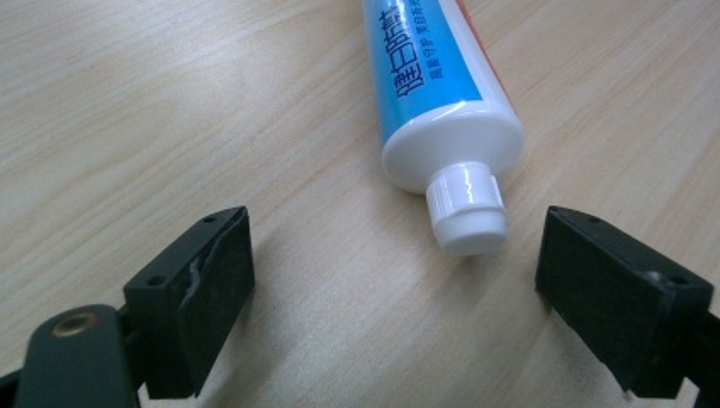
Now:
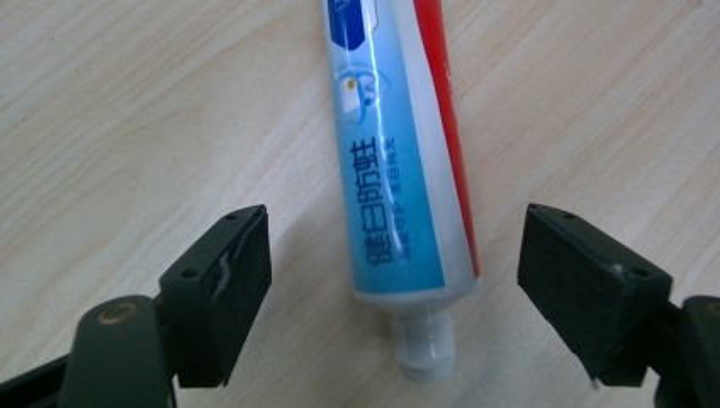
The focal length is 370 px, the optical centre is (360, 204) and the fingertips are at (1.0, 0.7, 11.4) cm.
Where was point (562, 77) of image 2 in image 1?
[572, 40]
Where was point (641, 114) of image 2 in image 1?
[659, 65]
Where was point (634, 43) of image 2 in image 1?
[632, 20]
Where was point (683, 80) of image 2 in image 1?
[692, 42]
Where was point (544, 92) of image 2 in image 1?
[557, 50]
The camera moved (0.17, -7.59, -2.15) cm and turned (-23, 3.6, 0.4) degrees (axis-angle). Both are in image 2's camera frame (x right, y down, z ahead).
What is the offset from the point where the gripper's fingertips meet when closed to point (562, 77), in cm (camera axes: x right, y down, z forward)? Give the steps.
Same point in image 1: (572, 40)
Lens distortion: small
Without the rotation = (572, 40) rotated by (23, -3.6, -0.4) degrees = (603, -180)
Parallax in y = -180 − 77 = -257 px
Pixels from centre = -180 − 204 = -384 px
Depth = (focal length × move down − pixels from centre × move ahead) / parallax = (370 × (-7.59) − (-384) × (-2.15)) / (-257) = (-2808.3 − 825.6) / (-257) = -3633.9 / (-257) = 14.1 cm
Right of the camera = (x − centre x) × depth / focal length = (562 − 360) × 14.1 / 370 = 7.7 cm
Down from the camera = (y − centre y) × depth / focal length = (77 − 204) × 14.1 / 370 = -4.8 cm
Offset = (right, down, depth) − fingertips = (7.7, -4.8, 14.1) − (1.0, 0.7, 11.4) = (6.7, -5.5, 2.7) cm
Between the fingers? no
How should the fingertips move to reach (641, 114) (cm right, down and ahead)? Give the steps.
Same point in image 1: (659, 65)
Lens distortion: small
Without the rotation = (659, 65) rotated by (23, -3.6, -0.4) degrees = (697, -135)
Parallax in y = -135 − 114 = -249 px
Pixels from centre = -135 − 204 = -339 px
Depth = (focal length × move down − pixels from centre × move ahead) / parallax = (370 × (-7.59) − (-339) × (-2.15)) / (-249) = (-2808.3 − 728.85) / (-249) = -3537.15 / (-249) = 14.2 cm
Right of the camera = (x − centre x) × depth / focal length = (641 − 360) × 14.2 / 370 = 10.8 cm
Down from the camera = (y − centre y) × depth / focal length = (114 − 204) × 14.2 / 370 = -3.5 cm
Offset = (right, down, depth) − fingertips = (10.8, -3.5, 14.2) − (1.0, 0.7, 11.4) = (9.8, -4.2, 2.8) cm
Between the fingers? no
